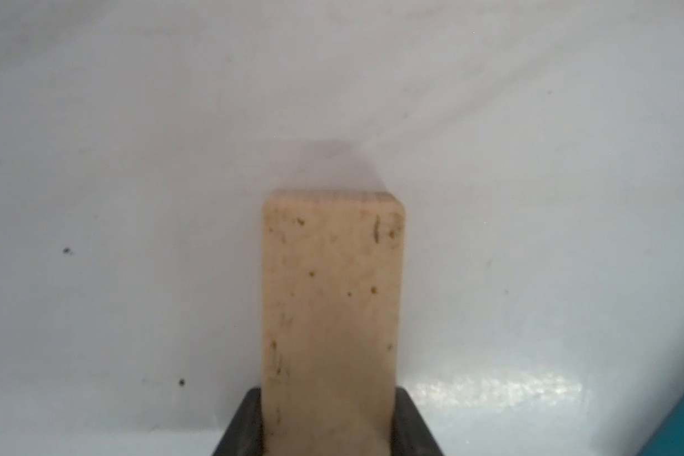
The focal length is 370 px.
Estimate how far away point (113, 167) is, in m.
0.09
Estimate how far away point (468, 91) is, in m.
0.08
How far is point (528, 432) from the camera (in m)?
0.10
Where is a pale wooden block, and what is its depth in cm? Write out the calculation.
Pixel: (348, 443)
Endpoints: (263, 366), (395, 368)
Span in the image = √((395 − 263)² + (368 − 366)²) = 132 px
Physical span ≈ 2.8 cm
Depth = focal length × physical span ÷ span in the image = 370 × 2.8 ÷ 132 = 7.8 cm
